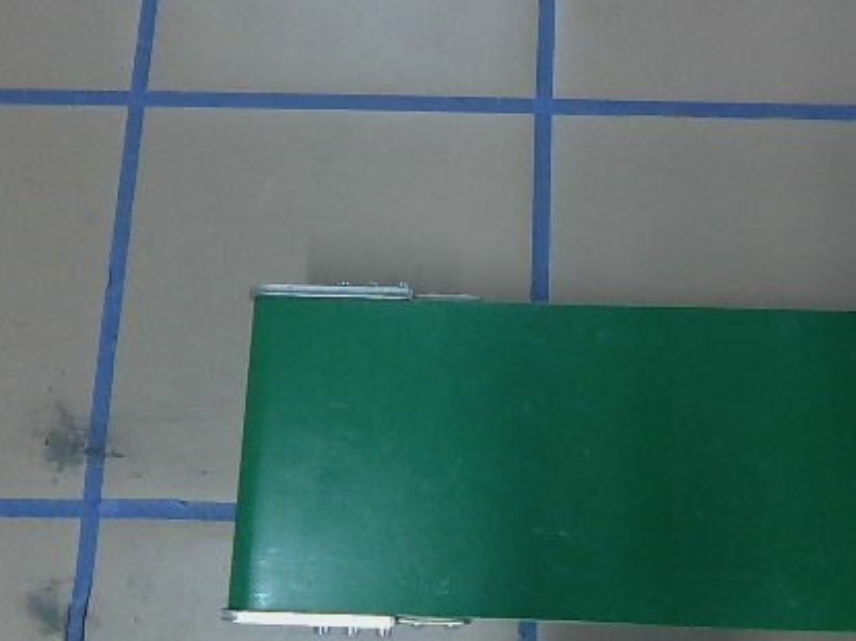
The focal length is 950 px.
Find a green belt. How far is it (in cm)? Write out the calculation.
Position in the image: (716, 468)
Edges: (684, 624), (691, 311)
Span in pixels = √((691 − 684)² + (624 − 311)²) = 313 px
True span ≈ 14.7 cm
Depth = focal length × true span / span in pixels = 950 × 14.7 / 313 = 44.6 cm
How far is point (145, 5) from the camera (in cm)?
58.6
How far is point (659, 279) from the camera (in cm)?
54.1
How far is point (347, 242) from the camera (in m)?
0.552
